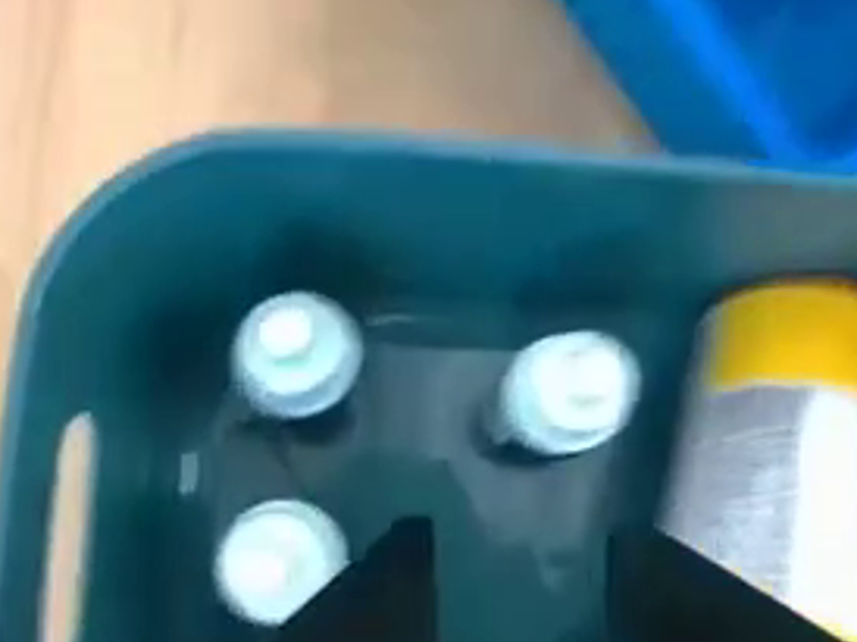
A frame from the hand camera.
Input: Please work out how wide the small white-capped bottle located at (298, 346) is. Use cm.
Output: 1.8cm
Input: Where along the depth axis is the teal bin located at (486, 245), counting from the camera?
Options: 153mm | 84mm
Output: 153mm
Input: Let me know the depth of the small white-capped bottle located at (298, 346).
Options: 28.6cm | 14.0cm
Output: 14.0cm
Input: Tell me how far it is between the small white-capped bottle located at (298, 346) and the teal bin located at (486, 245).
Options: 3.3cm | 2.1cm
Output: 3.3cm
